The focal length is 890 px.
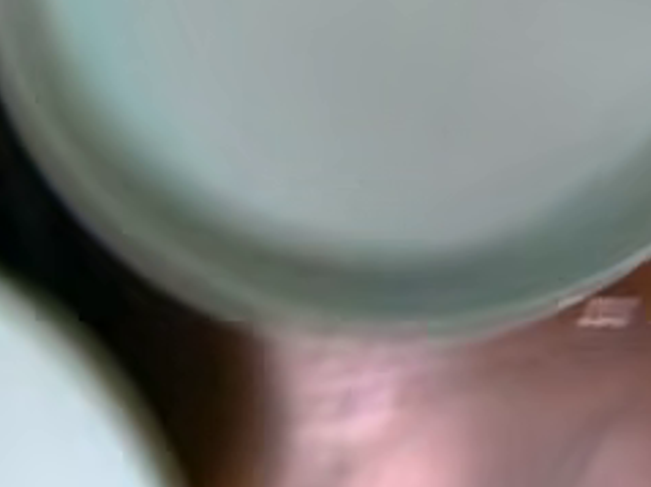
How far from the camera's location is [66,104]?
223 mm

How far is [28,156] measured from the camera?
0.761ft

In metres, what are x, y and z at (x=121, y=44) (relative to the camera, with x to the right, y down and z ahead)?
(-0.050, -0.049, 0.215)

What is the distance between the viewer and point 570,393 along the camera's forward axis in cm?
22.9

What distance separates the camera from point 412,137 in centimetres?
21.0

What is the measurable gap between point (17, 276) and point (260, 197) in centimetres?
7.8

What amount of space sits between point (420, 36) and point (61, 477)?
0.16m

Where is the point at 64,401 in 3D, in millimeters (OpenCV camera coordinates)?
(-76, 46, 249)

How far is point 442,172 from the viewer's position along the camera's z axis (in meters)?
0.21

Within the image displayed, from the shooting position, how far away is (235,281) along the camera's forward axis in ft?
0.76

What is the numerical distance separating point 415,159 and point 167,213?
6.4 centimetres

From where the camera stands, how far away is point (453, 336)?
9.00 inches

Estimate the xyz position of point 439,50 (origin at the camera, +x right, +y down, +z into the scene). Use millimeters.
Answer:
(25, -43, 203)

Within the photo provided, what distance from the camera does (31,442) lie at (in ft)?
0.83

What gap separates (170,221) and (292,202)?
33mm

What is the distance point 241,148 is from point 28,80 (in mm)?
58

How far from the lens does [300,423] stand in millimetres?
246

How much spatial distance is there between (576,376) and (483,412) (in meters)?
0.03
